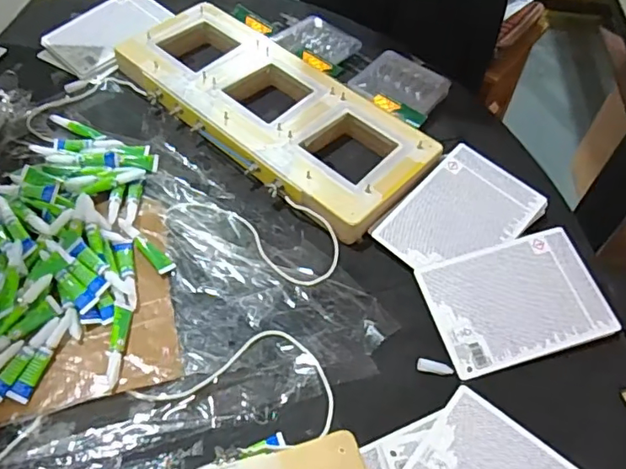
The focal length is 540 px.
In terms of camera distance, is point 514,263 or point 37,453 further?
point 514,263

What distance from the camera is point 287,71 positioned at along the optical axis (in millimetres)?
717

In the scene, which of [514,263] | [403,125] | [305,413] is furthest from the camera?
[403,125]

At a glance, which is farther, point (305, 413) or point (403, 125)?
point (403, 125)

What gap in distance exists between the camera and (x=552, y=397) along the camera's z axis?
0.521 metres

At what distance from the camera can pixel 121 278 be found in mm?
532

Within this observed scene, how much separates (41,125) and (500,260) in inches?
22.29

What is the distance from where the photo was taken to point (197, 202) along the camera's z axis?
61.2 centimetres

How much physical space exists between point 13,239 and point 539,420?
1.740ft

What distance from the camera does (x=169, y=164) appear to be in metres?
0.639

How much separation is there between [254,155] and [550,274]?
0.339m

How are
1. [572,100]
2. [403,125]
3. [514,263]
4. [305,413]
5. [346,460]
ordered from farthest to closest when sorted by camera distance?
[572,100]
[403,125]
[514,263]
[305,413]
[346,460]

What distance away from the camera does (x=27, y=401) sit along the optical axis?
1.536ft

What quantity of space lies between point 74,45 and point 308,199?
441 millimetres

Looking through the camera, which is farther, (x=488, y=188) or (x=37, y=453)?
(x=488, y=188)

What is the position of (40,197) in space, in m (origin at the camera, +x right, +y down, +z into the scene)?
(-0.290, -0.039, 0.564)

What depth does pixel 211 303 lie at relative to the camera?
545 mm

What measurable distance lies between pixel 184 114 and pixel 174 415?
1.189 feet

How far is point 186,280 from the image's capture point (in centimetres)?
55.4

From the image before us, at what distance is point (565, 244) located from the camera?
57.8cm

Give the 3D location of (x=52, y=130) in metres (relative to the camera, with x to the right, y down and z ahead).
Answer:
(-0.327, -0.130, 0.662)

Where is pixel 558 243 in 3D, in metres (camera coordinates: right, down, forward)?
(0.253, 0.009, 0.578)

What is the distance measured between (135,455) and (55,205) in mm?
269
